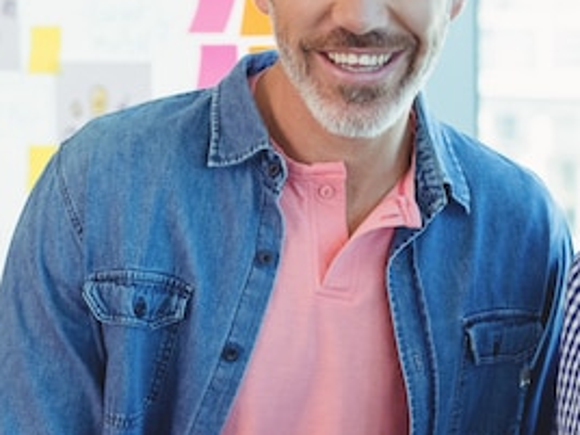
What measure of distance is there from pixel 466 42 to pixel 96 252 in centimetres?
118

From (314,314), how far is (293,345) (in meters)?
0.04

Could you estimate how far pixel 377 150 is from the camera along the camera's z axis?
1875 mm

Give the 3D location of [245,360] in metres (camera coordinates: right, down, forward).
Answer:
(-0.05, 0.16, 1.80)

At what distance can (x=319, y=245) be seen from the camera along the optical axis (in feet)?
6.01

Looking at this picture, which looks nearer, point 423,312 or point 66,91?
point 423,312

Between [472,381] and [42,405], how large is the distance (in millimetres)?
502

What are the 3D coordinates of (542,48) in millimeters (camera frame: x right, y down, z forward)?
(511, -342, 3197)

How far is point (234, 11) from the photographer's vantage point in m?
2.74

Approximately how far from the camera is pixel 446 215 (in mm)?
1882

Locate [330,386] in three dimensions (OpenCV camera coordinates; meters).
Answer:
(0.05, 0.19, 1.81)

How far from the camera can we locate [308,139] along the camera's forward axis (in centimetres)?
187

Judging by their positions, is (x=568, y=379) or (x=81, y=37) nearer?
(x=568, y=379)

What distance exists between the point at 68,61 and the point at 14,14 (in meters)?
0.18

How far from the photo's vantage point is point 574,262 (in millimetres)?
1793

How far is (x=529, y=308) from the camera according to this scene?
6.25 feet

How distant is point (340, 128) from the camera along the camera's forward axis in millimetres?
1791

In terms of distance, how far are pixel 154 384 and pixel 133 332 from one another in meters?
0.07

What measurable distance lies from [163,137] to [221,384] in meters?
0.30

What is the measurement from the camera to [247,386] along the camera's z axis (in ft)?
5.92
